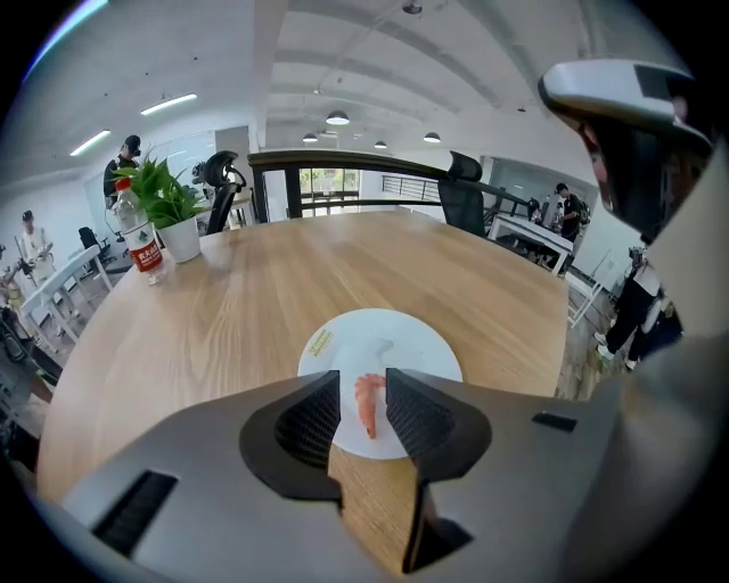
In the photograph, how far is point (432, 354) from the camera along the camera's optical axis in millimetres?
163

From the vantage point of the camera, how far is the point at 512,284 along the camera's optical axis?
307 mm

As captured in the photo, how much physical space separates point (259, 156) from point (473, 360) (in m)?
0.86

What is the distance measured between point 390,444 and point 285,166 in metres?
0.84

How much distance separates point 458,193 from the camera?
92.0 cm

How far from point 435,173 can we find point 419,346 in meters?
1.15

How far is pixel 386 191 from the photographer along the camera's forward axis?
7082 mm

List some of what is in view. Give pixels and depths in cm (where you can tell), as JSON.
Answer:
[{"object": "shrimp", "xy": [367, 404]}, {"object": "plate", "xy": [399, 336], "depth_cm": 18.5}, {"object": "bottle", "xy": [142, 245]}]

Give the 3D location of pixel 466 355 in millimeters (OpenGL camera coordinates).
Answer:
(118, -76, -169)

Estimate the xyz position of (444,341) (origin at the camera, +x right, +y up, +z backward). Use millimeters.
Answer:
(90, -57, -171)

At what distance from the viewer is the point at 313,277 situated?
0.931ft

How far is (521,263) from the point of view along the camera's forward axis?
1.349 ft

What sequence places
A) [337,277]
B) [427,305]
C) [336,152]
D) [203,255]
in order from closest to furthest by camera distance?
1. [427,305]
2. [337,277]
3. [203,255]
4. [336,152]

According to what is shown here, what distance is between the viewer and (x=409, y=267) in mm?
334

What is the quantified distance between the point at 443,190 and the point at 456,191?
11.6 cm

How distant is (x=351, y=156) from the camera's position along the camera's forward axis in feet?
2.23

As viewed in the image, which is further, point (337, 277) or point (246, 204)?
point (246, 204)
